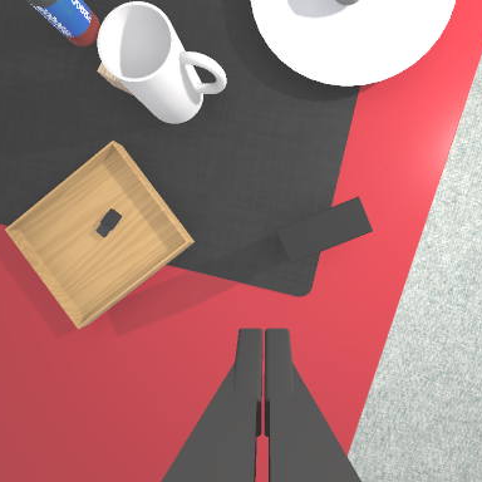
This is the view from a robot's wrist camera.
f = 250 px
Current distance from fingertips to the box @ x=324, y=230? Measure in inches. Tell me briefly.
Around 4.7 in, I'd say.
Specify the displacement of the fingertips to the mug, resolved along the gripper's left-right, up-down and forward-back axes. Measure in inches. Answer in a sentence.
Travel 5.0 in to the left, 5.3 in up and 10.2 in forward.
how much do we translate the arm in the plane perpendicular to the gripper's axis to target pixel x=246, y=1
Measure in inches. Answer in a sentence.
The offset is 0.9 in to the left and 7.4 in up.
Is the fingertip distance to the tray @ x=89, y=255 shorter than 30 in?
yes
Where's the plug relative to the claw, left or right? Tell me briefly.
Left for the plug.
